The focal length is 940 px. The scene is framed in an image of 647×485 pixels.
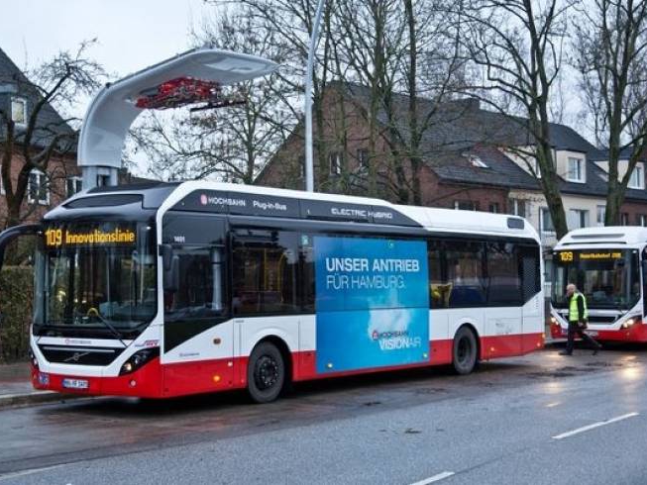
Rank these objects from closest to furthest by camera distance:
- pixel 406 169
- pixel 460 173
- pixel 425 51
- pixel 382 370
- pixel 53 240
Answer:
pixel 53 240
pixel 382 370
pixel 425 51
pixel 406 169
pixel 460 173

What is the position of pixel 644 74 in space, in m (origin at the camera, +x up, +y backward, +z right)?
(6.03, -33.83, 11.52)

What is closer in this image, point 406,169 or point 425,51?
point 425,51

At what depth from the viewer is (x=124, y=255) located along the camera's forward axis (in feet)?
40.3

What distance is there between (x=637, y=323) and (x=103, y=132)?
14.3 metres

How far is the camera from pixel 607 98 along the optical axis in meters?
33.8

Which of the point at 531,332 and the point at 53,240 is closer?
the point at 53,240

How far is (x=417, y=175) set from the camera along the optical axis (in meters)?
30.9

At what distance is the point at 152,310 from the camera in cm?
1217

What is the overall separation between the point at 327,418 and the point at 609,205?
24475 millimetres

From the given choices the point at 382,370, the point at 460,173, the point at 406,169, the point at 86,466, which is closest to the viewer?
the point at 86,466

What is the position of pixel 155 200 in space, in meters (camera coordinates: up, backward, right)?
(0.56, -12.49, -2.23)

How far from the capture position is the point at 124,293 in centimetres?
1225

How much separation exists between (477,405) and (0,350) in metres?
11.0

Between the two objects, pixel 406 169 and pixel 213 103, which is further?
pixel 406 169

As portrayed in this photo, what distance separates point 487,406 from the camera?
13.5 meters

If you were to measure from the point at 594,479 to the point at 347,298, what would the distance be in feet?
24.7

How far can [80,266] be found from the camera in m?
12.6

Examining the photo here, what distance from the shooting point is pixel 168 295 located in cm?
1231

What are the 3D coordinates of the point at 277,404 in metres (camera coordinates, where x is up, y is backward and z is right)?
(-2.41, -14.03, -0.68)

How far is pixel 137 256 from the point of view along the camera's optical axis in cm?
1223

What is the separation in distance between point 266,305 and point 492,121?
22787 millimetres

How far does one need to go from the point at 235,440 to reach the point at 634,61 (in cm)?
2678
